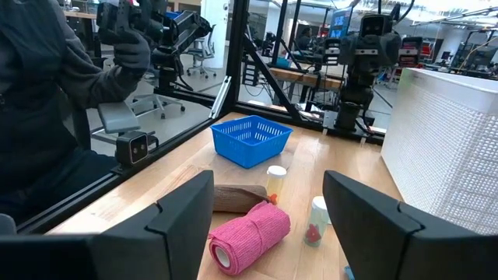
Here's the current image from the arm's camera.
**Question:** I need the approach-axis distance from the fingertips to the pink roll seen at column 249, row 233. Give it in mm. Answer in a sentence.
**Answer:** In the gripper's forward direction, the gap from the tips to the pink roll seen at column 249, row 233 measures 114 millimetres.

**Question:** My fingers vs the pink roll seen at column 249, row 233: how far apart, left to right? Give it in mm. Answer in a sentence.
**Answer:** To be in line with the pink roll seen at column 249, row 233, the fingertips should slide 10 millimetres left.

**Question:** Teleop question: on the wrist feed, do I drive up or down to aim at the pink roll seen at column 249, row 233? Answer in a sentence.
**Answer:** For the fingers to point right at the pink roll seen at column 249, row 233, the wrist-cam view says move down.

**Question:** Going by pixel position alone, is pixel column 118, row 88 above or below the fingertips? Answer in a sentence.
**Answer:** In the image, pixel column 118, row 88 is above the fingertips.

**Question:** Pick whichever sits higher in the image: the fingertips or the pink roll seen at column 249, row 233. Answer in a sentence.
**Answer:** In the image, the fingertips appear higher than the pink roll seen at column 249, row 233.

